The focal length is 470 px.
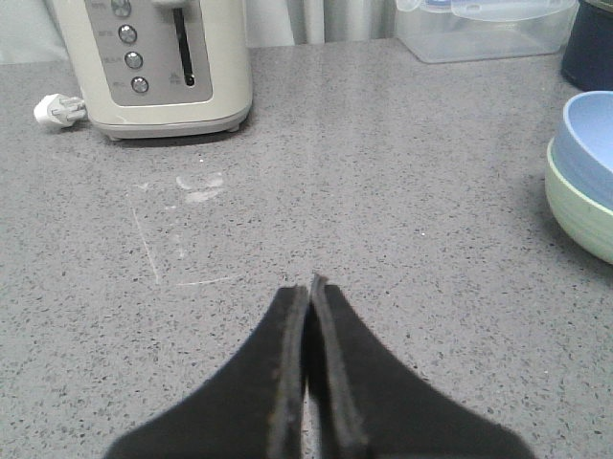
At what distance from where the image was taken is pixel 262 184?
0.39 metres

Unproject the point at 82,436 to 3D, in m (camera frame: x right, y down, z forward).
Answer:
(-0.107, 0.109, 0.225)

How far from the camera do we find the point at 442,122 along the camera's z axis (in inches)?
18.36

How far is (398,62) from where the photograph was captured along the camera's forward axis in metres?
0.59

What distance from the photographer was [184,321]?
277mm

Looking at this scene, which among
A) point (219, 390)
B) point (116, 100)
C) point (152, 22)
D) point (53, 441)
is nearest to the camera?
point (219, 390)

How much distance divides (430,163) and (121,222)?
25.7 cm

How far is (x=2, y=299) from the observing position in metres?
0.29

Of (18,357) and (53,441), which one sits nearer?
(53,441)

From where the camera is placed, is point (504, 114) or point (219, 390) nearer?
point (219, 390)

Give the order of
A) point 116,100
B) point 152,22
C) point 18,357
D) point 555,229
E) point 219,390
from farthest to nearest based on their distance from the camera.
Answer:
point 116,100 > point 152,22 > point 555,229 > point 18,357 > point 219,390

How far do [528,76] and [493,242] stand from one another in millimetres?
313

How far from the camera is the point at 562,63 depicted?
0.55 m

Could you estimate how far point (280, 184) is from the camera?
38.7 centimetres

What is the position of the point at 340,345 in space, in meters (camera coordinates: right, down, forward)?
(0.006, 0.025, 0.087)

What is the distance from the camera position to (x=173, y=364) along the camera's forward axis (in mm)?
255

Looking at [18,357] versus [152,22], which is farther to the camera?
[152,22]

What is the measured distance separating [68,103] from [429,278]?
369 mm

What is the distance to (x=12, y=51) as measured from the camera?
1.955ft

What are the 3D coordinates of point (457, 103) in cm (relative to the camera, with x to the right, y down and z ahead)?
(15.8, -11.0, 49.8)

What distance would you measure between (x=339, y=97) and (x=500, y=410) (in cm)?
36.5

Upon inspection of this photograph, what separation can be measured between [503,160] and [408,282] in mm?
179

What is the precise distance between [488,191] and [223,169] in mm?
219
